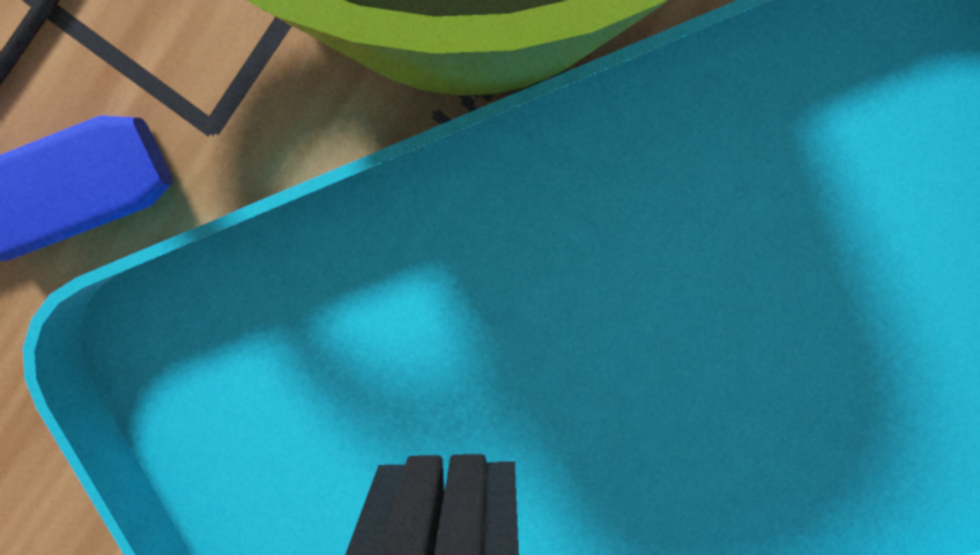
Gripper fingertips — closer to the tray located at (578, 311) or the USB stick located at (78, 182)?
the tray
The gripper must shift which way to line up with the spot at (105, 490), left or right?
left
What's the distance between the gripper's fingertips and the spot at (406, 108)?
0.080 m
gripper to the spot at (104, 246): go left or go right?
left
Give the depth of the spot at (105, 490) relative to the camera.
0.136 m
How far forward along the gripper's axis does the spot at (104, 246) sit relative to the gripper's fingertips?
0.042 m
